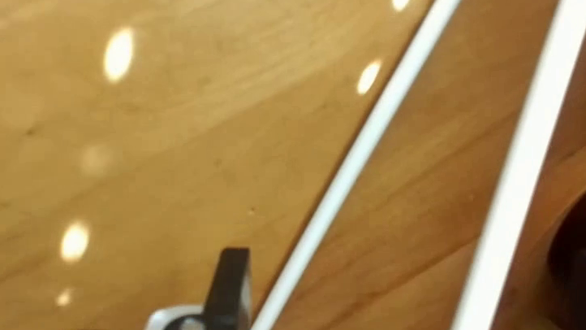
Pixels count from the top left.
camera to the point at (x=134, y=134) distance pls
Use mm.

163 mm

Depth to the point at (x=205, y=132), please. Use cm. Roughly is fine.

17 cm

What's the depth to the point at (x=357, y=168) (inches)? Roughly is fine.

8 in

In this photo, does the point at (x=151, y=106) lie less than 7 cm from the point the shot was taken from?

no

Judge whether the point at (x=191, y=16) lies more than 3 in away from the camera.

yes

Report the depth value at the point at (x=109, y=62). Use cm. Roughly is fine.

15 cm

